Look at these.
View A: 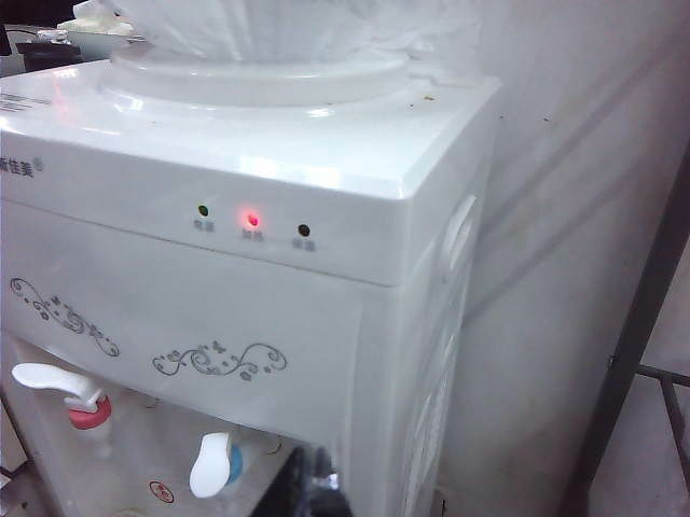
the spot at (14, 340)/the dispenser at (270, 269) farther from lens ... The spot at (14, 340).
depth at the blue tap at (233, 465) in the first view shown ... 11.2 inches.
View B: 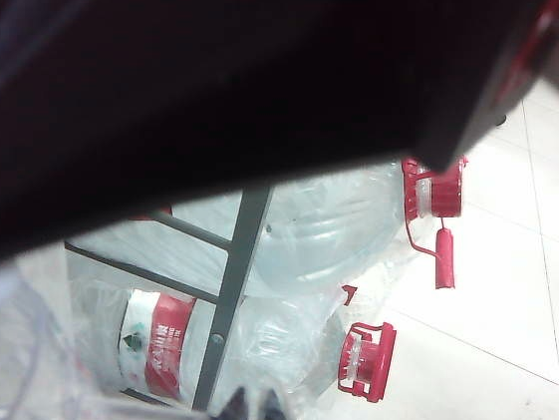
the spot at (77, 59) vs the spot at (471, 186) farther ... The spot at (471, 186).
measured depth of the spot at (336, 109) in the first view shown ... 10.6 inches.
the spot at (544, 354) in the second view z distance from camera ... 38.1 inches.
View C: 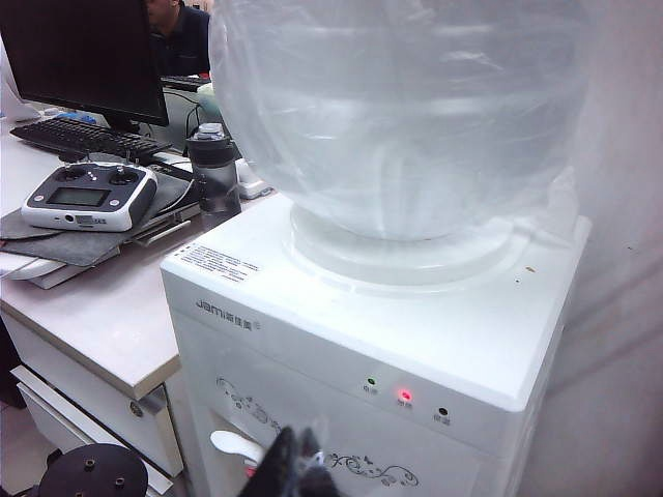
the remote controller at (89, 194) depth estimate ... 29.2 inches.
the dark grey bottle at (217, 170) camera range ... 29.8 inches.
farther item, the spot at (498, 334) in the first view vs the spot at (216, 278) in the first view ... The spot at (498, 334) in the first view.
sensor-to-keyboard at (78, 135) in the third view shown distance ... 43.8 inches.
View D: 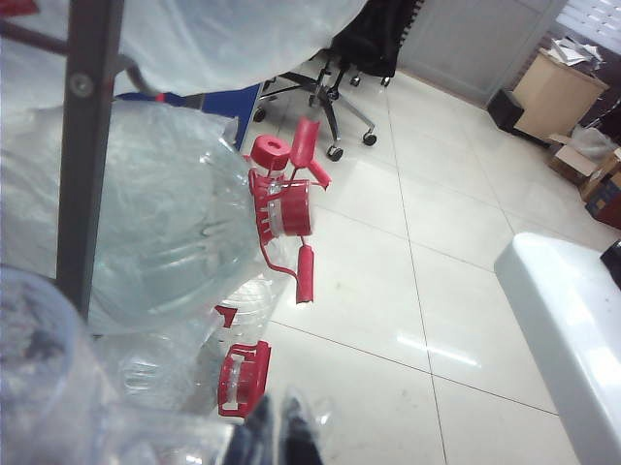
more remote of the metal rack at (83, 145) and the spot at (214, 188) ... The spot at (214, 188).
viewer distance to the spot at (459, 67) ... 106.7 inches.
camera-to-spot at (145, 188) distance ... 14.1 inches.
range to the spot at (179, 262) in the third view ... 15.4 inches.
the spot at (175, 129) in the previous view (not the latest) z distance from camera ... 45.5 inches.
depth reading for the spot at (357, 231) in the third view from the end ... 16.2 inches.
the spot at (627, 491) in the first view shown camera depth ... 19.7 inches.
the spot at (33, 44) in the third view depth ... 42.5 inches.
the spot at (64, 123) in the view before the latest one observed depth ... 47.1 inches.
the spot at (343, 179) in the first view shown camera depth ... 7.5 inches.
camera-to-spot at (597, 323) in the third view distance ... 20.7 inches.
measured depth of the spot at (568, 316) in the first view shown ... 19.7 inches.
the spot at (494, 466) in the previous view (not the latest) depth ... 11.2 inches.
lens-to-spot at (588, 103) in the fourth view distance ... 100.2 inches.
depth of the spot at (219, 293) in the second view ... 15.5 inches.
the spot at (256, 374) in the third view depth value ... 14.7 inches.
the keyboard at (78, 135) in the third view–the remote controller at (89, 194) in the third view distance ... 18.4 inches.
